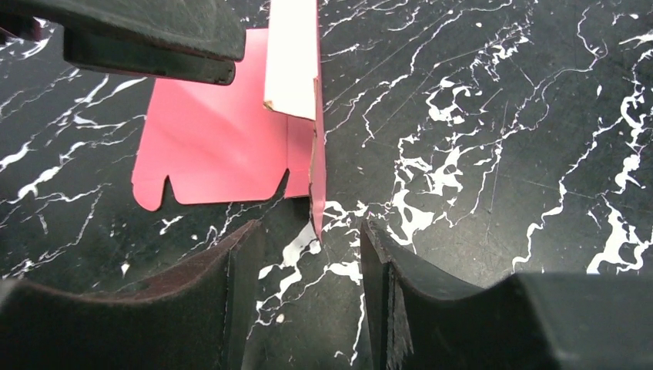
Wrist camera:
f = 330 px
Is the spot at (437, 270) at less than 9 in from the camera?
Options: No | Yes
Answer: Yes
Of the spot at (131, 63) and the spot at (247, 301), which has the smaller depth?
Options: the spot at (131, 63) | the spot at (247, 301)
Answer: the spot at (247, 301)
I'd like the distance from the camera to the spot at (496, 208).
Options: 8 in | 2 in | 1 in | 4 in
Answer: 8 in
Need to know the nearer one: the spot at (582, 247) or the spot at (406, 55).
Options: the spot at (406, 55) | the spot at (582, 247)
Answer: the spot at (582, 247)
Is the spot at (48, 60) less than 20 in out from the lens?
Options: No | Yes
Answer: Yes
